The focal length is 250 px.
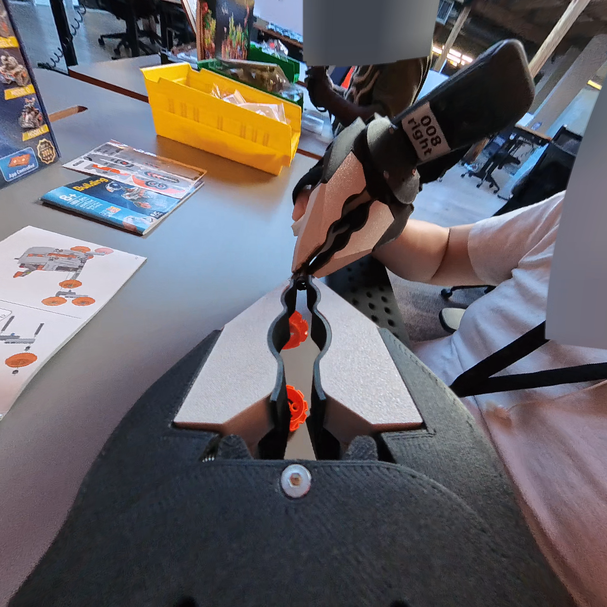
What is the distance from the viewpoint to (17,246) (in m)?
0.262

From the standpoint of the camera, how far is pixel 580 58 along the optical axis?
4.692 m

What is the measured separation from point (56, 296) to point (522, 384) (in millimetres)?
433

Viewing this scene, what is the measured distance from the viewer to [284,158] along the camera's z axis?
541 mm

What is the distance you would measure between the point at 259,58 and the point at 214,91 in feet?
3.721

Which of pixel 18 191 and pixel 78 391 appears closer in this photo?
pixel 78 391

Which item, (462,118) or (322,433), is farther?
(322,433)

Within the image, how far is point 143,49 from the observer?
3.644m

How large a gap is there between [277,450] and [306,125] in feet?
3.567

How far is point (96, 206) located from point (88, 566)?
40.5 cm

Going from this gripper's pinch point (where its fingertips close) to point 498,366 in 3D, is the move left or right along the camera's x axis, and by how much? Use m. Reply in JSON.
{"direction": "right", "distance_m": 0.190}

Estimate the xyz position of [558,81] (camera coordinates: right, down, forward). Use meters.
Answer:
(4.955, -4.311, 4.943)

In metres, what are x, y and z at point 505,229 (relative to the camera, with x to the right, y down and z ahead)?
(0.269, -0.098, 0.338)

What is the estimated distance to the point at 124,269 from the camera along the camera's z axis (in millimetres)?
282

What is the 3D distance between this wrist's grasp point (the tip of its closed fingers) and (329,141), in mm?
971

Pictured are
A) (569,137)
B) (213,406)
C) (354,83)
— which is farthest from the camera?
(569,137)

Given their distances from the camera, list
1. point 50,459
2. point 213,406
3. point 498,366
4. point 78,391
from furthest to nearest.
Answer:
point 498,366
point 78,391
point 50,459
point 213,406

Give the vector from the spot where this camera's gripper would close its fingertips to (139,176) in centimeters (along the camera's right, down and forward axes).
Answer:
(-26.2, -18.8, 25.4)

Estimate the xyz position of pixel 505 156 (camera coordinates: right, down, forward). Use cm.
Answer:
(345.0, -251.3, 433.9)

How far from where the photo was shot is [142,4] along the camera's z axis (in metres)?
3.192

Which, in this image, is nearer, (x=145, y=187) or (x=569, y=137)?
(x=145, y=187)

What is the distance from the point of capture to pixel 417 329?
1452 millimetres

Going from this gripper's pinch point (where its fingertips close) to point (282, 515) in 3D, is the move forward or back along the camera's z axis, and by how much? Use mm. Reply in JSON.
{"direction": "back", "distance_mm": 107}

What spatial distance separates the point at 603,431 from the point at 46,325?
0.445 m

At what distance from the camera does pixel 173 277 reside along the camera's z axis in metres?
0.295

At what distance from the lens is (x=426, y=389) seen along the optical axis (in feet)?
0.238

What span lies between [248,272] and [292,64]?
1.613m
